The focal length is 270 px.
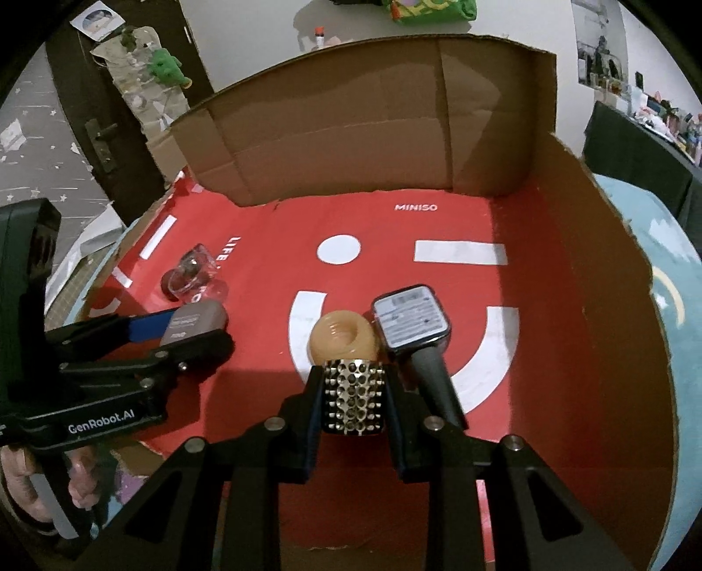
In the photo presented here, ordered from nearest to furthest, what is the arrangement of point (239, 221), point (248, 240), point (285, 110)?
point (285, 110), point (248, 240), point (239, 221)

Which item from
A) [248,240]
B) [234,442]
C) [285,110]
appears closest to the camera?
[234,442]

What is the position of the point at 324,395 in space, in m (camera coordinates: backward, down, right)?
(-0.102, 0.036, -0.011)

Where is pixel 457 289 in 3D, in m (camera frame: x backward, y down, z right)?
(-0.155, -0.009, 0.064)

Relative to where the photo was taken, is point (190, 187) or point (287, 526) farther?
point (190, 187)

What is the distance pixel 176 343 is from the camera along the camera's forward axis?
4.77 inches

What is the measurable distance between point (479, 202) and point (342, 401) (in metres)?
0.190

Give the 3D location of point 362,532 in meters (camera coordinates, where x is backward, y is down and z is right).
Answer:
(-0.085, 0.098, 0.005)

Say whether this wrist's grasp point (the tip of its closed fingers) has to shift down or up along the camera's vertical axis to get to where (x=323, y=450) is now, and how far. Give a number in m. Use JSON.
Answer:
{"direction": "down", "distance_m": 0.033}

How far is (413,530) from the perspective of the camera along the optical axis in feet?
0.270

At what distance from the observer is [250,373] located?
14.8cm

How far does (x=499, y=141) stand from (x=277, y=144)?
0.630 ft

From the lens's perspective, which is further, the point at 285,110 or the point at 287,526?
the point at 285,110

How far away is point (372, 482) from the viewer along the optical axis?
0.332ft

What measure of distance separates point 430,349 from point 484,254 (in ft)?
0.299

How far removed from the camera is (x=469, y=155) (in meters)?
0.174

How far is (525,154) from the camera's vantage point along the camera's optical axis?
0.154 metres

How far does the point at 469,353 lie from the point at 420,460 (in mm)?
79

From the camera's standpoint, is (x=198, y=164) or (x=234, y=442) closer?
(x=234, y=442)

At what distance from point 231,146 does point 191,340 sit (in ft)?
0.666

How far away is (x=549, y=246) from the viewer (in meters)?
0.131

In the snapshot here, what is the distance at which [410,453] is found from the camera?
2.63 inches

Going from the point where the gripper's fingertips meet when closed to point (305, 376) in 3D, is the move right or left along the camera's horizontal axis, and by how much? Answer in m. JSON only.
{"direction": "left", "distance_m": 0.026}

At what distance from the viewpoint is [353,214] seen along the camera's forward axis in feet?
0.717

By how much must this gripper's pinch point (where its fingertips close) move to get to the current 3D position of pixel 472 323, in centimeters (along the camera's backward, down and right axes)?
(-0.9, -2.6, 6.6)

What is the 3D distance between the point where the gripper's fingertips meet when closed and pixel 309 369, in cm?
2.7

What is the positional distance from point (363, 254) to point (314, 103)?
0.134 m
